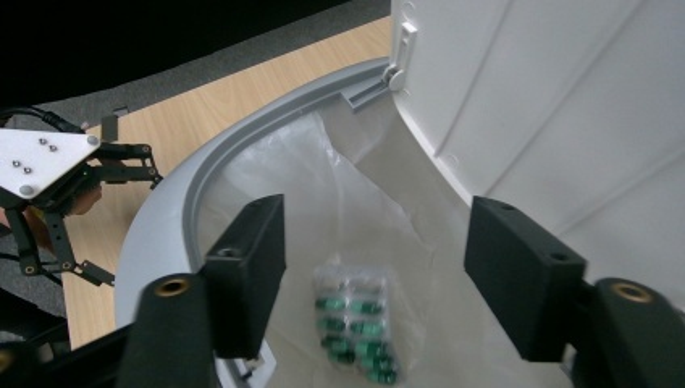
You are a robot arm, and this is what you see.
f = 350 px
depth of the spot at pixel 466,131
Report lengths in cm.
15.9 cm.

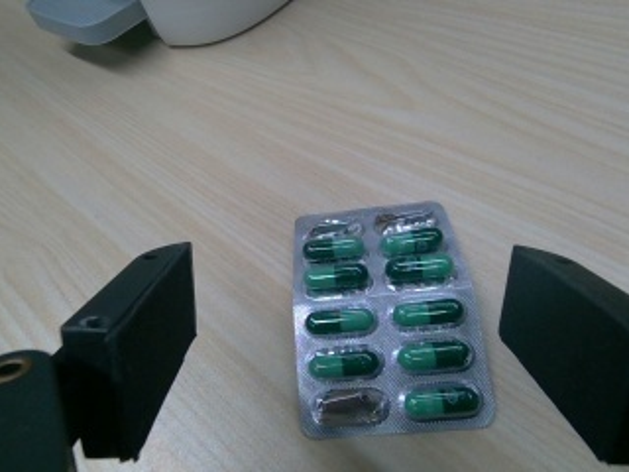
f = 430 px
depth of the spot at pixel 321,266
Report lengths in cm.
14.5 cm.

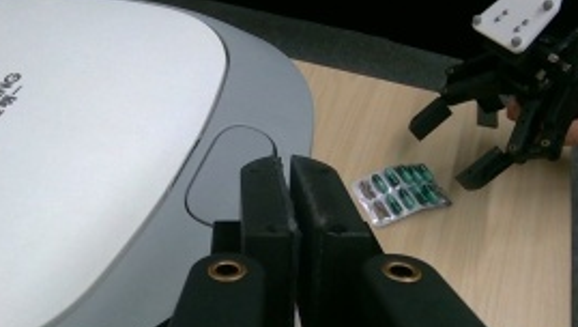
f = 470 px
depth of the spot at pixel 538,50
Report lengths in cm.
37.6 cm.

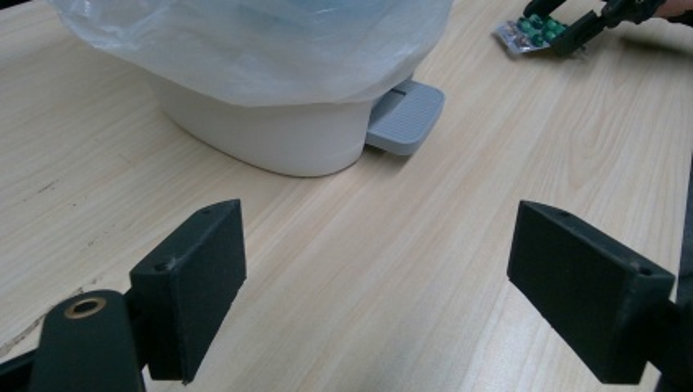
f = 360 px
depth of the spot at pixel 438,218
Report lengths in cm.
22.6 cm.

